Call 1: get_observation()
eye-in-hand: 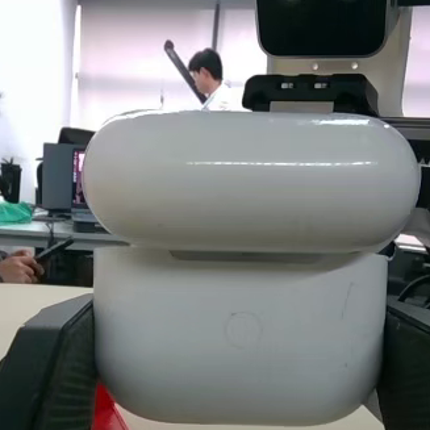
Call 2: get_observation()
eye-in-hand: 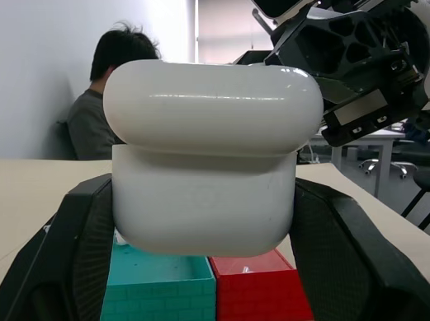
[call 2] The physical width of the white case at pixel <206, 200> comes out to 49 millimeters.
